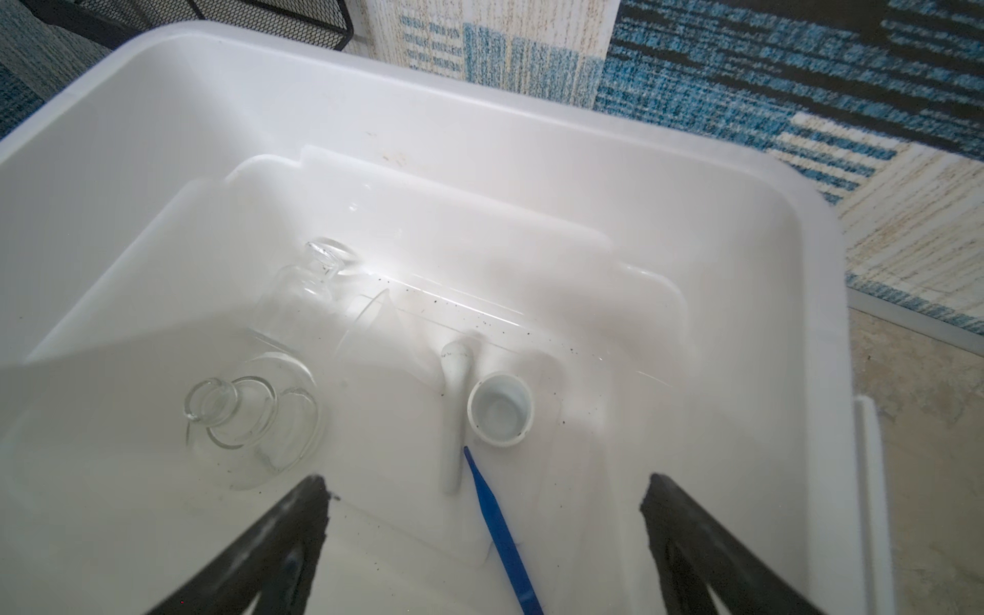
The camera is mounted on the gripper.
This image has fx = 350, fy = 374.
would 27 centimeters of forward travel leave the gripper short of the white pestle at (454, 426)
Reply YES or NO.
NO
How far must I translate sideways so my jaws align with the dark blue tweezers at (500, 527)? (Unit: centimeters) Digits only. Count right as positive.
1
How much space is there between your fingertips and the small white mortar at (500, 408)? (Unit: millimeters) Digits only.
168
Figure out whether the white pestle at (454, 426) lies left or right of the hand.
left
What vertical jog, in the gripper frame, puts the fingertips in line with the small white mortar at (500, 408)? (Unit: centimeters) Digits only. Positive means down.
10
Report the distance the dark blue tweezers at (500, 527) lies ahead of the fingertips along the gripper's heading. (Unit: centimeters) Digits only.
8
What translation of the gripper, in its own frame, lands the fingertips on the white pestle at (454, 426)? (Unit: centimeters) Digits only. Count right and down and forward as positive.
[-2, 11, 13]
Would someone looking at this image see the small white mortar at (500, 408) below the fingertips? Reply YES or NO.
NO
